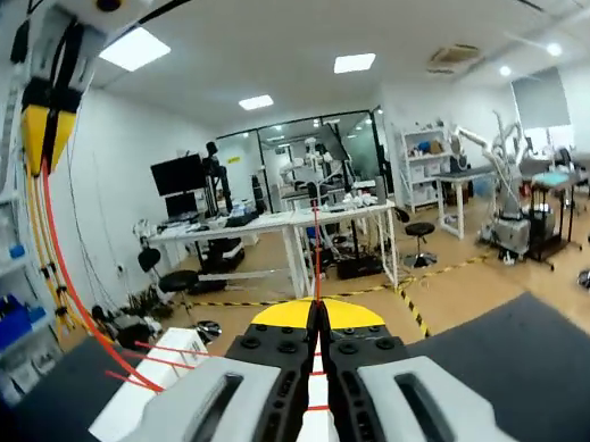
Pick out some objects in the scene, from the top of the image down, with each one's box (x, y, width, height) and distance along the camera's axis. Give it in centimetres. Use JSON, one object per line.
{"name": "black computer monitor", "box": [319, 124, 31, 37], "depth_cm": 204.8}
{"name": "black computer monitor", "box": [151, 155, 55, 42], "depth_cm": 213.5}
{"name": "white box", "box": [410, 165, 16, 17], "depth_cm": 423.9}
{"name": "white table", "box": [435, 169, 61, 71], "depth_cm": 239.0}
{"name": "black computer monitor", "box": [165, 192, 33, 26], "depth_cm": 225.0}
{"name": "white table", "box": [149, 211, 156, 87], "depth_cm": 181.5}
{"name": "black stool", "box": [404, 223, 34, 45], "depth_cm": 215.1}
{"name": "black office chair", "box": [138, 248, 61, 74], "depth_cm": 139.0}

